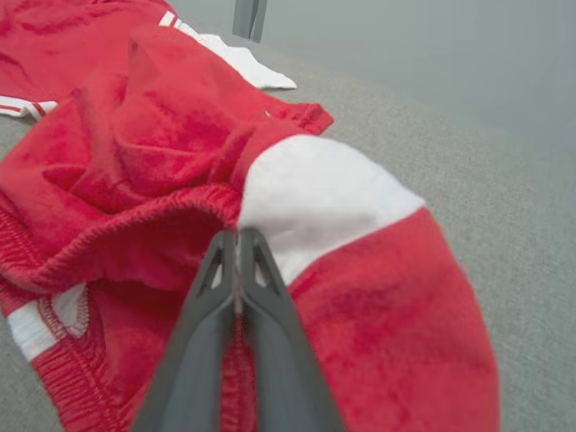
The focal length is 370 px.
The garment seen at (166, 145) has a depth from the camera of 129 millimetres.
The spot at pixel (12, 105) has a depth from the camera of 208 millimetres.
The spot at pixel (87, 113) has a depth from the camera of 149 millimetres.
